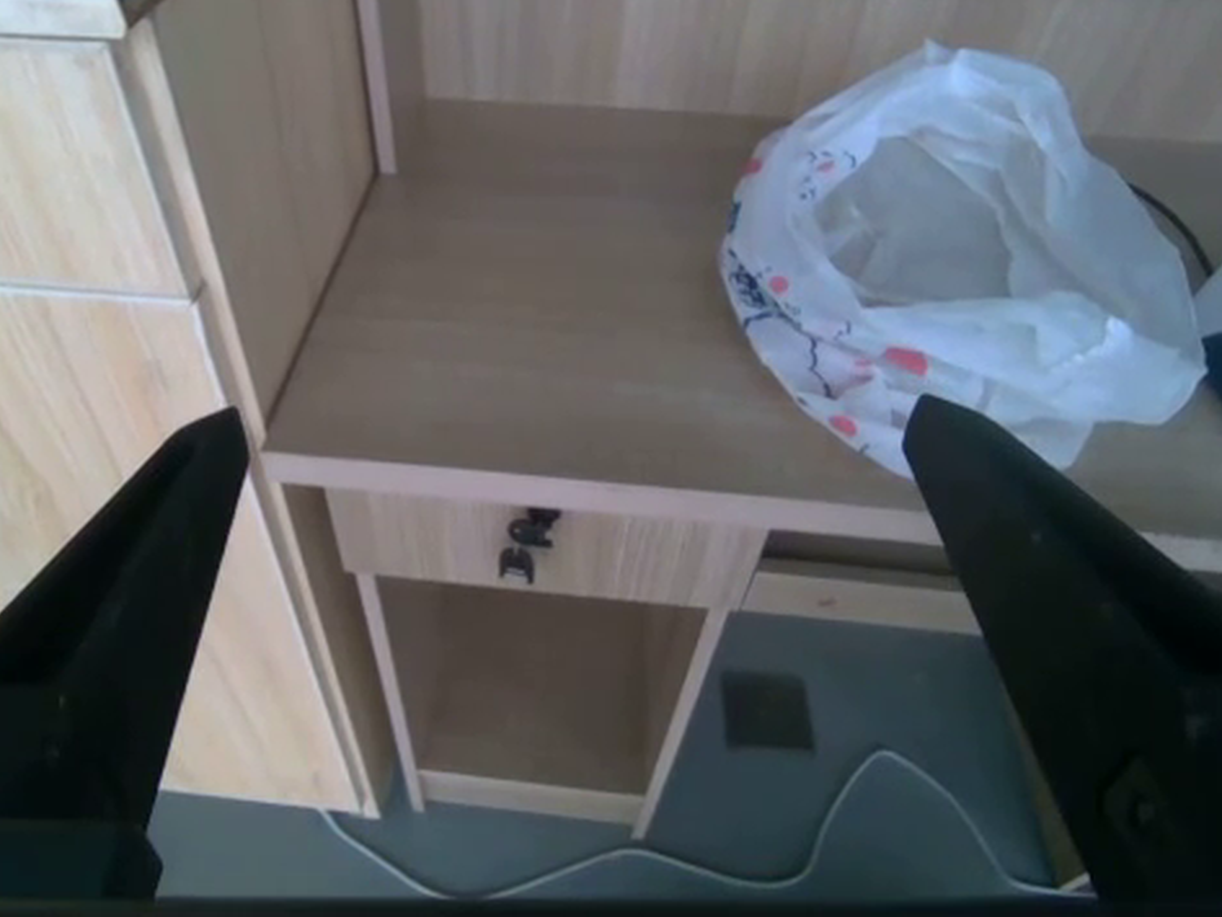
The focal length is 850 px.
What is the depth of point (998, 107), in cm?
56.4
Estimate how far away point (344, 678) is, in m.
0.734
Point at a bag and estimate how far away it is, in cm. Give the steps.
Location: (959, 246)
Edge pixels: (834, 96), (1072, 463)
Size in the image = √((1072 − 834)² + (463 − 96)²) = 437 px
Actual size ≈ 28.5 cm
Distance from the camera = focal length × actual size ÷ size in the image = 850 × 28.5 ÷ 437 = 55.4 cm
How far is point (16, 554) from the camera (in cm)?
61.2
